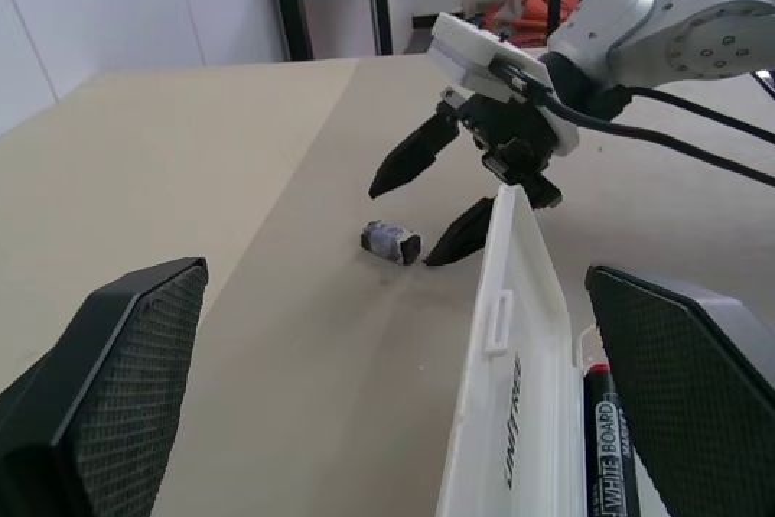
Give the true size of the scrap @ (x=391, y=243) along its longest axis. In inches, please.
The true length of the scrap @ (x=391, y=243), not its pixel size, is 1.6in.
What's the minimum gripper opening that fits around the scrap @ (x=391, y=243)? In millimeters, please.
The width across the scrap @ (x=391, y=243) works out to 23mm.
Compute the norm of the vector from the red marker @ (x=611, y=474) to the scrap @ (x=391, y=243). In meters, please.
Between the red marker @ (x=611, y=474) and the scrap @ (x=391, y=243), the distance is 0.184m.
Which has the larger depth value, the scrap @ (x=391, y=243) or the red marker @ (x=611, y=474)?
Out of the scrap @ (x=391, y=243) and the red marker @ (x=611, y=474), the one further from the camera is the scrap.
